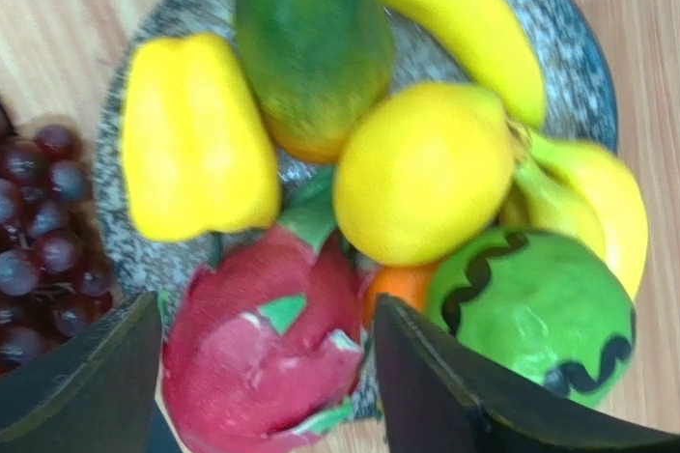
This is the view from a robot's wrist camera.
In this photo, the way the green fruit near (527, 297) must go, left or right, to reach the magenta dragon fruit near (265, 335) is left.
Considering the lemon and the grey speckled plate near (154, 265), the object closer to the gripper's fingertips is the lemon.
the on-screen vertical direction for getting the lemon to the green fruit near (527, 297) is down
the on-screen vertical direction for getting the grey speckled plate near (154, 265) to the magenta dragon fruit near (265, 335) is down
the depth move for the grey speckled plate near (154, 265) to reach the green fruit near (527, 297), relative to the camera, is closer
